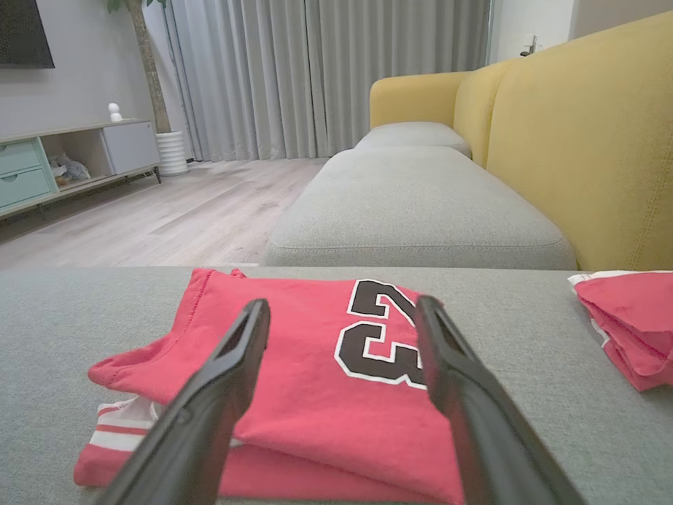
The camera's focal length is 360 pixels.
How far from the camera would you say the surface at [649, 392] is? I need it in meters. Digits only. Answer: 0.225
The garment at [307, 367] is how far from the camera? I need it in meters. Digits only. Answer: 0.213
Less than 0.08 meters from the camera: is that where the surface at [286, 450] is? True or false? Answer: False.
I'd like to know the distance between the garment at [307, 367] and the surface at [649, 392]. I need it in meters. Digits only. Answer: 0.227
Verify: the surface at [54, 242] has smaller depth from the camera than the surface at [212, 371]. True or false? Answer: False.
